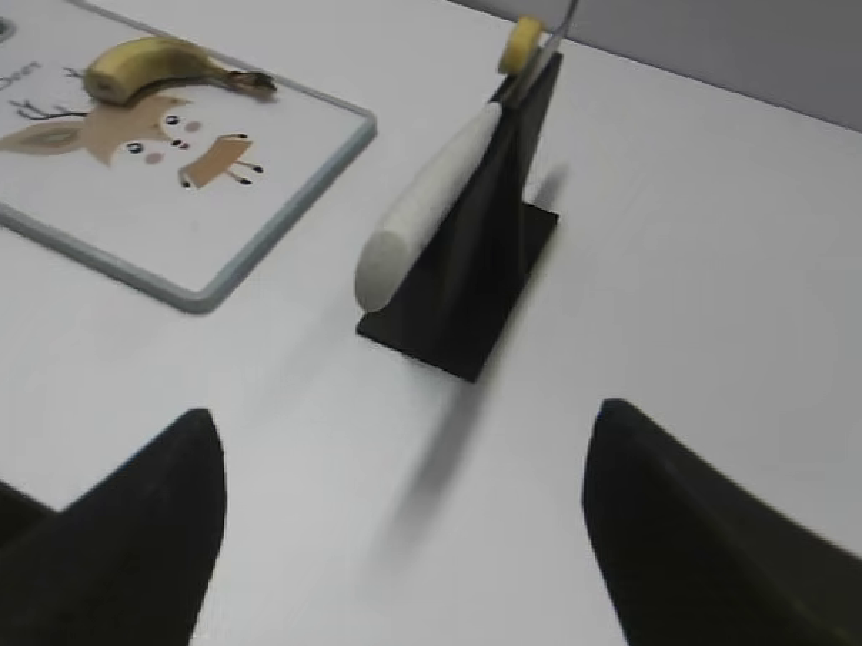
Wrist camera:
[request] What's the left-right separation from the fingertips to the handle at (411, 220)? In centimeters, please. Tell me briefly.
[reply] My estimate is 0.4 cm right.
[request] How much further along its pointing direction must the tool tip go to reach the level of the handle at (411, 220)? In centimeters, please. Tell me briefly.
[reply] Estimated 15.7 cm.
